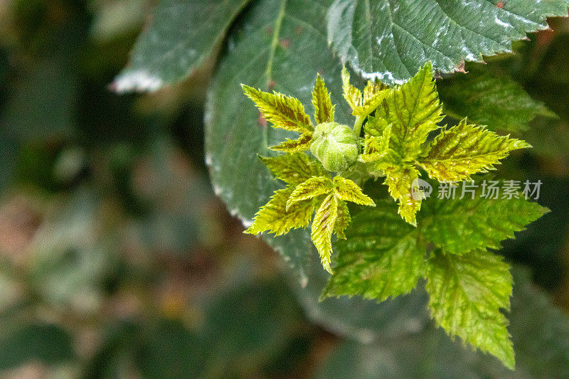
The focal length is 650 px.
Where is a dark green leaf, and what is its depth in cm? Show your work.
Pixel: (489, 100)
Endpoints: (437, 86), (553, 114)
Size in pixels = sqrt((553 - 437)**2 + (114 - 86)**2) = 119 px
Real size ~ 4.0 cm
Distance from the camera = focal length * real size / size in pixels = 650 * 4.0 / 119 = 21.8 cm
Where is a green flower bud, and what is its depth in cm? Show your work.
Pixel: (334, 146)
Endpoints: (320, 124), (347, 167)
Size in pixels = sqrt((347 - 320)**2 + (167 - 124)**2) = 51 px
Real size ~ 1.5 cm
Distance from the camera = focal length * real size / size in pixels = 650 * 1.5 / 51 = 19.1 cm
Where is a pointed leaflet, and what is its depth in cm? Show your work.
Pixel: (476, 222)
Endpoints: (420, 227), (547, 210)
Size in pixels = sqrt((547 - 420)**2 + (227 - 210)**2) = 128 px
Real size ~ 4.1 cm
Distance from the camera = focal length * real size / size in pixels = 650 * 4.1 / 128 = 20.8 cm
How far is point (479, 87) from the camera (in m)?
0.215
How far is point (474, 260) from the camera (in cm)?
21.2
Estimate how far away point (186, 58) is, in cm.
27.5
